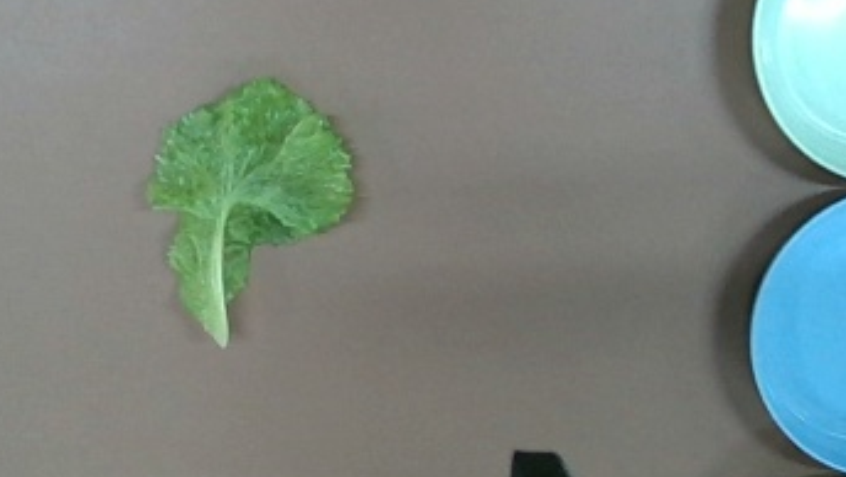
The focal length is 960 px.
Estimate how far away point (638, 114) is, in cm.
63.7
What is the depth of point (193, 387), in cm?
64.8
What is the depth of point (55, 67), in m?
0.63
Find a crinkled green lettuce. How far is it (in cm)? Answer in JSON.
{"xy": [249, 165], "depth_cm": 61.9}
